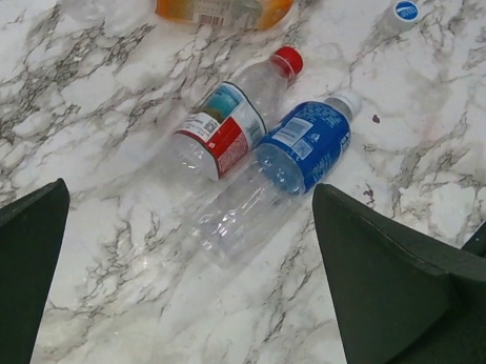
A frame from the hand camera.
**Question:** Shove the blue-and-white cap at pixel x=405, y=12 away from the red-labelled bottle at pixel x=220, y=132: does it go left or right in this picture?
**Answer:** right

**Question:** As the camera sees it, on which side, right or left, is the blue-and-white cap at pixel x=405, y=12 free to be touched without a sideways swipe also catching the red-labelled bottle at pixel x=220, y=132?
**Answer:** right

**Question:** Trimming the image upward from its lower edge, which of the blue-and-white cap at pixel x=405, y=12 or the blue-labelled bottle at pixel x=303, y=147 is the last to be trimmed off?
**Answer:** the blue-and-white cap

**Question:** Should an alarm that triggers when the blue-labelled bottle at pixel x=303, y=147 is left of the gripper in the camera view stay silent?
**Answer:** yes

